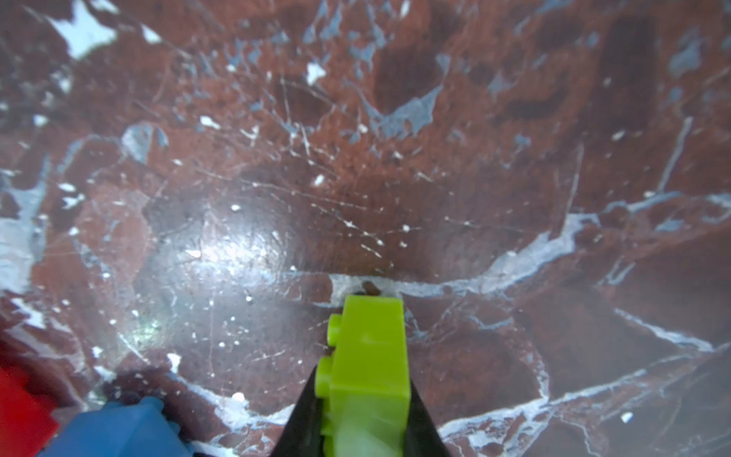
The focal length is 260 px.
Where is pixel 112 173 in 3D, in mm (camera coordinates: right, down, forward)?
(-67, -15, 70)

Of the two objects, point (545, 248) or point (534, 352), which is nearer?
point (545, 248)

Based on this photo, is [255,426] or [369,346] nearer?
[369,346]

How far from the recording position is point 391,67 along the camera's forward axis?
63 millimetres

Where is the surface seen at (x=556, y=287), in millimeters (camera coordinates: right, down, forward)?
(72, 19, 92)

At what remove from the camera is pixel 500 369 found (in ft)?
0.357

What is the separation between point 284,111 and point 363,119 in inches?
0.80

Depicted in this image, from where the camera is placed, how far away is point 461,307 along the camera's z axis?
0.094 meters

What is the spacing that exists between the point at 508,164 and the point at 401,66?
40 mm

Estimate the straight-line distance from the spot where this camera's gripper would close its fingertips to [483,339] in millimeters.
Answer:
53

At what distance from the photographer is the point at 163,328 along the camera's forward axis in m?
0.093

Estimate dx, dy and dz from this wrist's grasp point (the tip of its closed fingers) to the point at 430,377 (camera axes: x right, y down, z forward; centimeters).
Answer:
(3.3, 0.8, 1.5)

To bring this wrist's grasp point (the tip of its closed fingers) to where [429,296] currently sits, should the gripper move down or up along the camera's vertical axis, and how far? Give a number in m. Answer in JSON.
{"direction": "up", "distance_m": 0.028}

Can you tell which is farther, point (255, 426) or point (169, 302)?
point (255, 426)

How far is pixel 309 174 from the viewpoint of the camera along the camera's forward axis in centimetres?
7.3

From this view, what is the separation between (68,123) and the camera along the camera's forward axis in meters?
0.065

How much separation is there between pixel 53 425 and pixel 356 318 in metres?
0.142

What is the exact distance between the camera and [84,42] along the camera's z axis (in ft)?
0.192

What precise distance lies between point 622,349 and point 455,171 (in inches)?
4.24

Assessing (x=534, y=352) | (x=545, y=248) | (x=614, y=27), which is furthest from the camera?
(x=534, y=352)

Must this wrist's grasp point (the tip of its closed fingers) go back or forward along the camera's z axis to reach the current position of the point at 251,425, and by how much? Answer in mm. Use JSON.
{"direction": "forward", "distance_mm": 23}

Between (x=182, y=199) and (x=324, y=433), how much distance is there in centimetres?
7.5

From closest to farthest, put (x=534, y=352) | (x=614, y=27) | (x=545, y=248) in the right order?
1. (x=614, y=27)
2. (x=545, y=248)
3. (x=534, y=352)

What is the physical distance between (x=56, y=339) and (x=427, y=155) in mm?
142

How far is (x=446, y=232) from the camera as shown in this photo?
82 millimetres

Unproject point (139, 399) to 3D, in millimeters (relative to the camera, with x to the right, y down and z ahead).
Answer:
(-90, 66, 107)

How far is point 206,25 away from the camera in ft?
0.191
